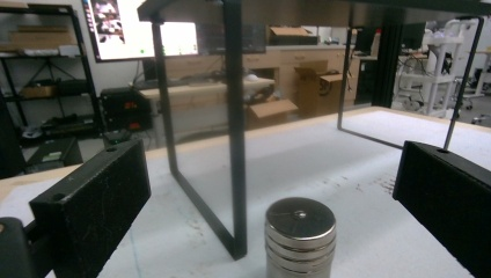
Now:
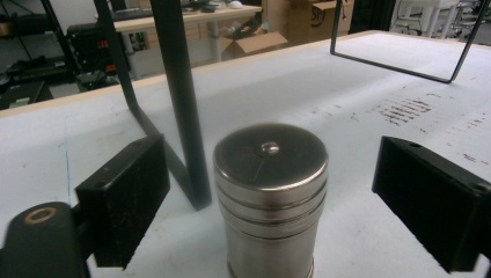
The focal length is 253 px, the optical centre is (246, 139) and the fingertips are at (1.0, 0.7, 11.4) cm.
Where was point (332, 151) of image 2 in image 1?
[341, 216]
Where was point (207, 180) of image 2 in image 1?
[246, 235]
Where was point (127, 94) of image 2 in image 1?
[171, 159]
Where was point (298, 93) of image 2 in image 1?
[311, 164]
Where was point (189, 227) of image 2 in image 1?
[229, 273]
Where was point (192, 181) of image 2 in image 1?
[236, 237]
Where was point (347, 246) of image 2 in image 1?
out of view
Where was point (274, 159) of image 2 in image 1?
[303, 221]
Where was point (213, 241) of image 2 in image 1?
out of view
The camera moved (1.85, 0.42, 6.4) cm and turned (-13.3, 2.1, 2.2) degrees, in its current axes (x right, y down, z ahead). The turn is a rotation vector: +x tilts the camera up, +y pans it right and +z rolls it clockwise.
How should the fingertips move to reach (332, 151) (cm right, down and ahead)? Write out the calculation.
Match in image 1: (341, 216)
Lens distortion: small
Corrected for the turn = (341, 216) rotated by (13.3, -2.1, -2.2) degrees = (329, 151)
Parallax in x = 329 - 332 = -3 px, too small to triangulate
Depth by eye: about 21.7 cm
Right of the camera = (x - centre x) * depth / focal length = (332 - 246) * 21.7 / 253 = 7.4 cm
Down from the camera = (y - centre y) * depth / focal length = (151 - 139) * 21.7 / 253 = 1.0 cm
From the fingertips = (right, down, depth) - fingertips = (7.4, 1.0, 21.7) - (1.0, 0.7, 11.4) = (6.4, 0.3, 10.3) cm
Between the fingers? no
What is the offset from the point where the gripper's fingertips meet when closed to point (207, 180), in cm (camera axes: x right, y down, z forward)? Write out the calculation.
Match in image 1: (246, 235)
Lens distortion: small
Corrected for the turn = (246, 235) rotated by (13.3, -2.1, -2.2) degrees = (239, 172)
Parallax in x = 239 - 207 = 32 px
Pixels from centre = 239 - 246 = -7 px
Depth = (focal length * move right - pixels from centre * move ahead) / parallax = (253 * 1.85 - (-7) * 6.4) / 32 = (468.05 - (-44.8)) / 32 = 512.85 / 32 = 16.0 cm
Right of the camera = (x - centre x) * depth / focal length = (207 - 246) * 16.0 / 253 = -2.5 cm
Down from the camera = (y - centre y) * depth / focal length = (180 - 139) * 16.0 / 253 = 2.6 cm
From the fingertips = (right, down, depth) - fingertips = (-2.5, 2.6, 16.0) - (1.0, 0.7, 11.4) = (-3.5, 1.9, 4.6) cm
Between the fingers? no
